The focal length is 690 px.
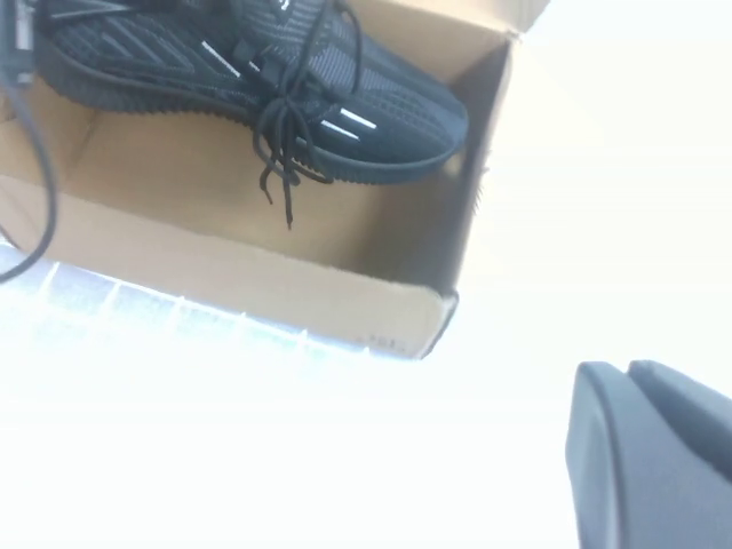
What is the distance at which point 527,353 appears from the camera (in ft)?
1.714

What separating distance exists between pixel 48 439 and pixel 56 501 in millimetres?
42

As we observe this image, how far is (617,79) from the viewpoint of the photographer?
64.0cm

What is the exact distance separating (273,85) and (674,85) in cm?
41.8

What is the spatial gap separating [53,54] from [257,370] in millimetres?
244

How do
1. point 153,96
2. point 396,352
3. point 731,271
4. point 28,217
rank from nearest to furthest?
point 153,96, point 28,217, point 396,352, point 731,271

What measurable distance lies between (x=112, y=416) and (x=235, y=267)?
149 mm

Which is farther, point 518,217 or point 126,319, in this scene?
point 518,217

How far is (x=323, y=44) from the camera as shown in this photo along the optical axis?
0.413 meters

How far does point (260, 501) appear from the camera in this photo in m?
0.465

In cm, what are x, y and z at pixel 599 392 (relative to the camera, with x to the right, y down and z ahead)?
(3.7, 1.7, 10.6)

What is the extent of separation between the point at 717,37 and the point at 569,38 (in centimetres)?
14.9

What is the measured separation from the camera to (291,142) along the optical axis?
44.2cm

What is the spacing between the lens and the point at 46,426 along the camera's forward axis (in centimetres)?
47.7

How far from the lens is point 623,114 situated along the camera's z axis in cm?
62.4

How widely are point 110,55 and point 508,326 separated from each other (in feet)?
1.093

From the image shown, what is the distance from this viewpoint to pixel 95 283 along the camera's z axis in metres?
0.523

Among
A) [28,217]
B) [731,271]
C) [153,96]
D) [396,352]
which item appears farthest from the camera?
[731,271]

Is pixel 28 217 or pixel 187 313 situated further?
pixel 187 313

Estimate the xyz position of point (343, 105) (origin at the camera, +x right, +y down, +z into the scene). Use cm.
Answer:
(-0.8, -11.0, 42.9)

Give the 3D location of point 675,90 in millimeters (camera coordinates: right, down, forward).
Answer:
(293, -176, 639)

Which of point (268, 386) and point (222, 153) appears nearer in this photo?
point (268, 386)

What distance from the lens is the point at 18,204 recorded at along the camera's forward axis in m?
0.437
